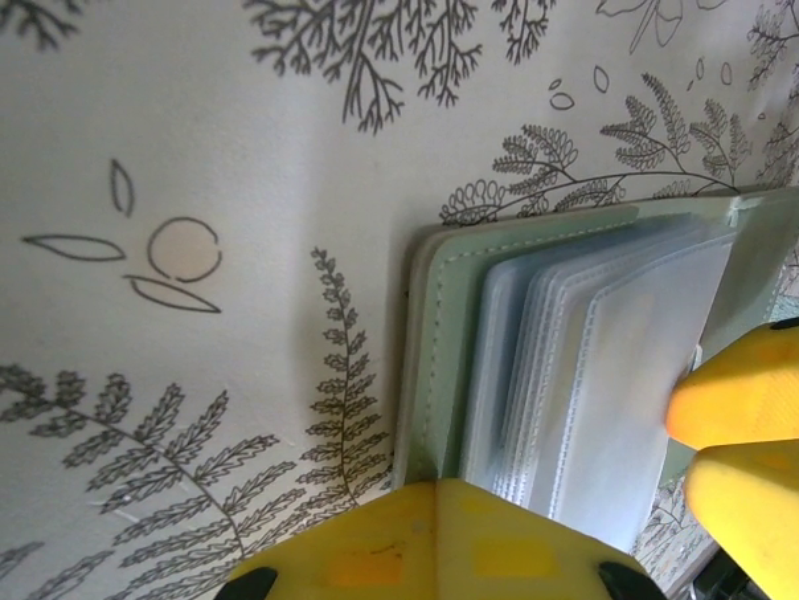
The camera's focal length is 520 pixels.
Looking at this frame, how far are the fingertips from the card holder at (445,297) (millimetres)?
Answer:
41
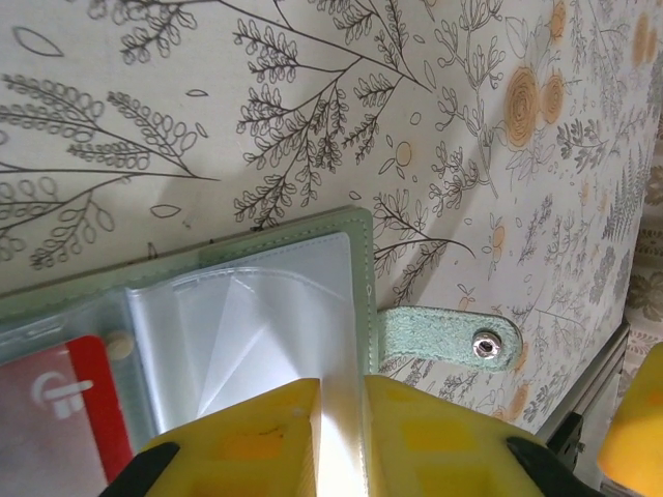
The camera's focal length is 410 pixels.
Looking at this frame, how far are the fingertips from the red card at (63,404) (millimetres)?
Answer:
56
